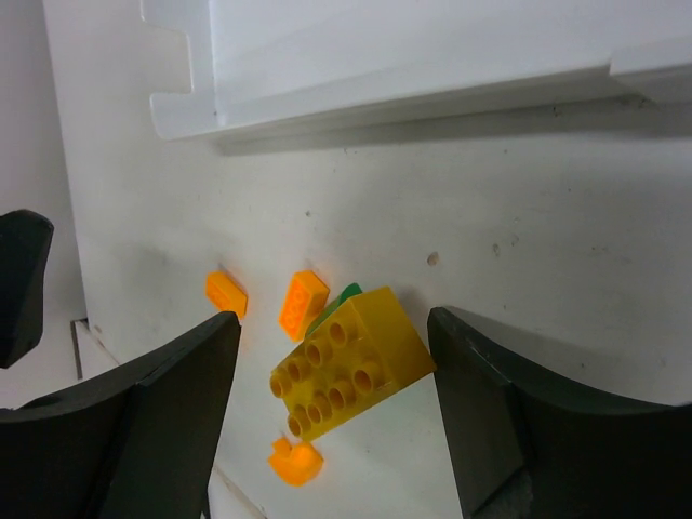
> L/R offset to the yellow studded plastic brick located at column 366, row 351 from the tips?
Right by 0.4 in.
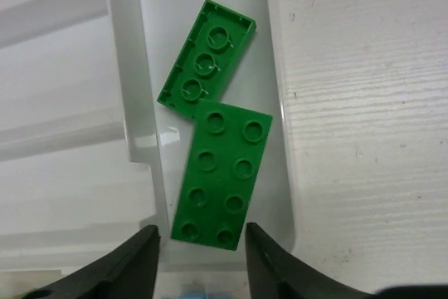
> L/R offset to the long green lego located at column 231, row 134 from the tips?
Right by 0.5 in.
